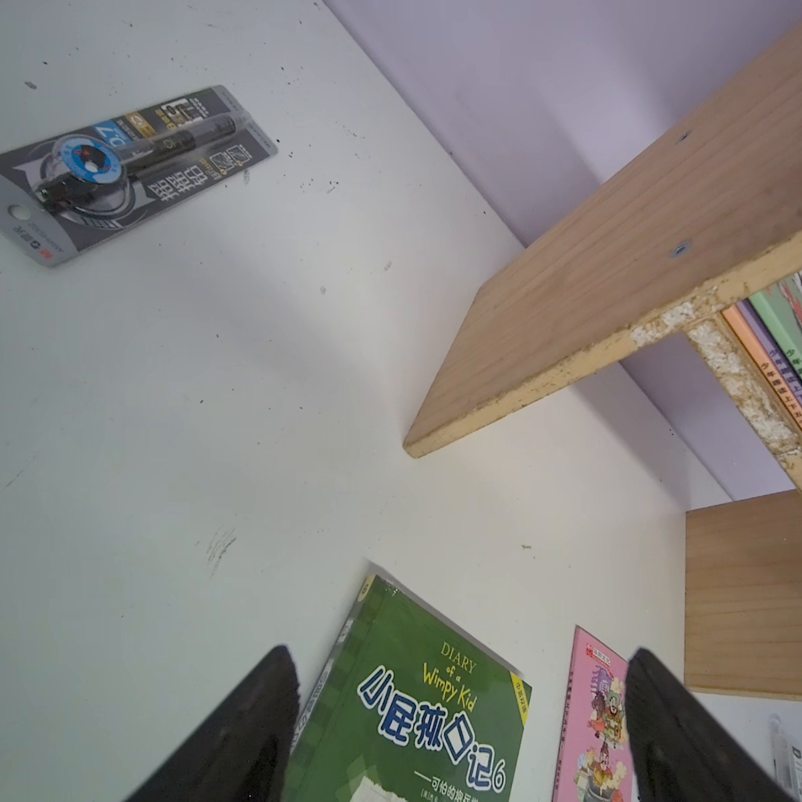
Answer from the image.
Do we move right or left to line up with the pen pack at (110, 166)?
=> Left.
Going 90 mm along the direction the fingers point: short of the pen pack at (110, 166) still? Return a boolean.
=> True
